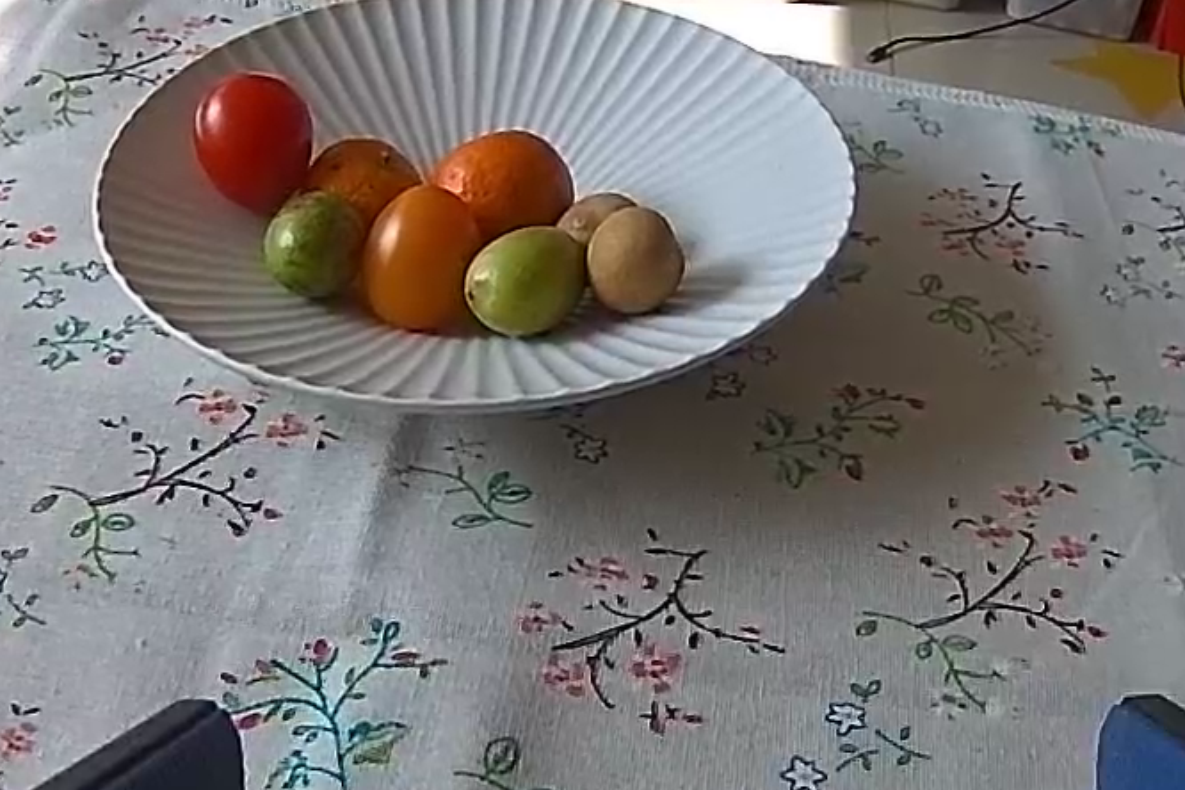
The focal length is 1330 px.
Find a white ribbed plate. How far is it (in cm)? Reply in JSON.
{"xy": [664, 111], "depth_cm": 40.6}
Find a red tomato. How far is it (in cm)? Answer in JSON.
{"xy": [249, 127], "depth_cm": 34.4}
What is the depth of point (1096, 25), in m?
1.282
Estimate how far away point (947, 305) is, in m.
0.396
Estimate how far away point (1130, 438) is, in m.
0.358
